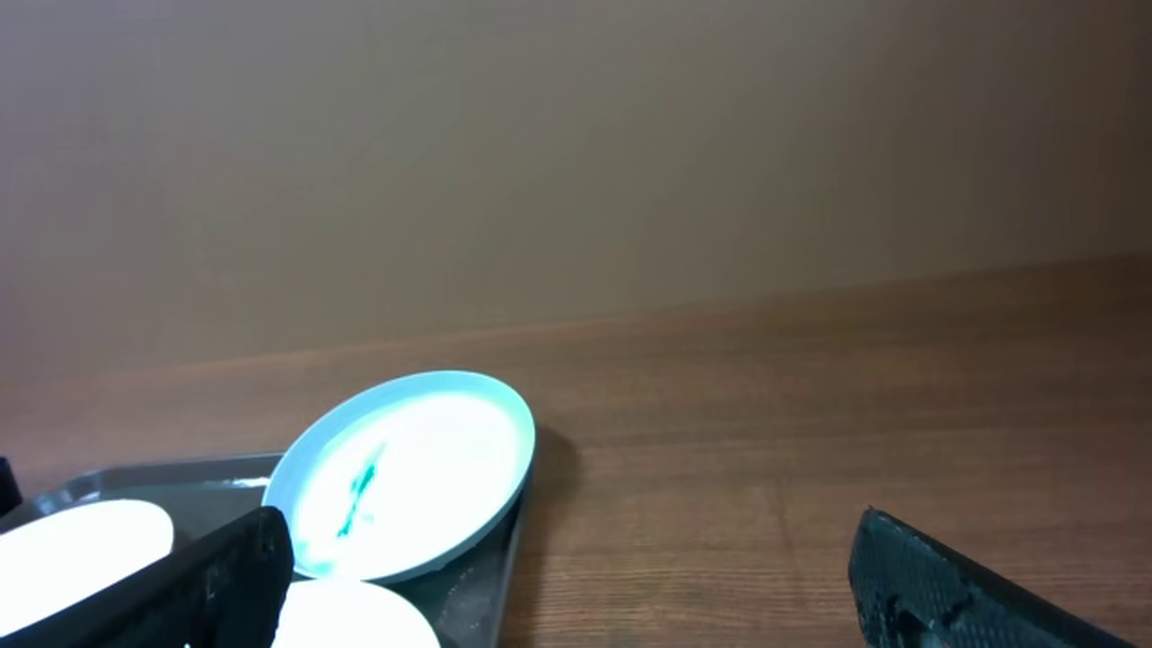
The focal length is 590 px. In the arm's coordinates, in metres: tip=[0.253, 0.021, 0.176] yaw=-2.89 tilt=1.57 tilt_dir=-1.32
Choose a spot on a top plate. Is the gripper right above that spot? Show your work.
Top plate: pixel (398, 477)
Spot straight below the gripper: below the image
Error right in the image ≈ -0.149 m
Error up in the image ≈ 0.248 m
Image right, in the arm's axes = (cos(yaw), sin(yaw)) = (cos(-2.89), sin(-2.89)) = (-0.969, -0.249)
Image up, in the arm's axes = (-sin(yaw), cos(yaw)) = (0.249, -0.969)
Move = error right * image right + error up * image up = -0.149 * (-0.969, -0.249) + 0.248 * (0.249, -0.969) = (0.206, -0.203) m
Target = tip + move = (0.253, 0.021) + (0.206, -0.203) = (0.459, -0.182) m
Distance to move = sqrt(0.206^2 + (-0.203)^2) = 0.289 m
Lined up (within 0.02 m)? 0.289 >= 0.02, so no
